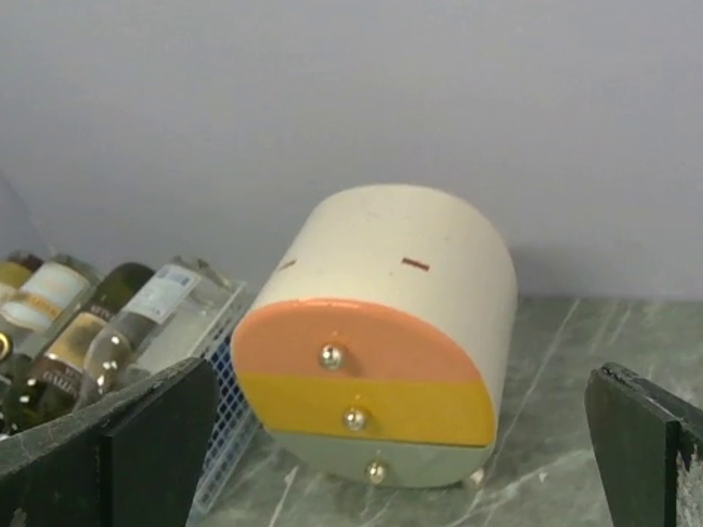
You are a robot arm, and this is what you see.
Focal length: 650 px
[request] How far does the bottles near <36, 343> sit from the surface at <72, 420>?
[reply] 67.5cm
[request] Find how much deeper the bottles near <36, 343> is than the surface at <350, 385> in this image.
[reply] 18.7cm
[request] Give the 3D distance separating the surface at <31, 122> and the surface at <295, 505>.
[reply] 61.4cm
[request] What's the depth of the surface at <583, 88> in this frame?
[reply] 61.2cm
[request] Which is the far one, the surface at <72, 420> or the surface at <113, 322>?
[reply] the surface at <113, 322>
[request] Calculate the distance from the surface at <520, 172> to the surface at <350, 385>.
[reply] 31.8cm
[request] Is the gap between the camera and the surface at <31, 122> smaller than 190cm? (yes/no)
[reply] yes
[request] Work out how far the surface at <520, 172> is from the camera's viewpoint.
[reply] 69.4cm
